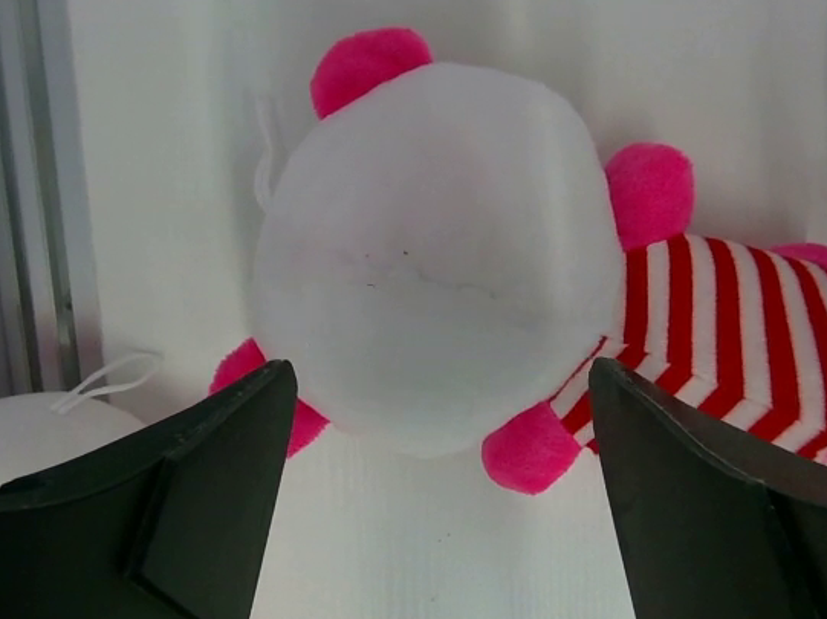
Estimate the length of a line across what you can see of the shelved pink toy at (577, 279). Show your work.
Real size ~ 12.4 cm
Edges: (498, 483), (630, 145)
Size in the image = sqrt((630 - 498)**2 + (483 - 145)**2) = 363 px
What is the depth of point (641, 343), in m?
0.173
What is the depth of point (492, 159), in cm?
15.7
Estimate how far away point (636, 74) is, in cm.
21.7
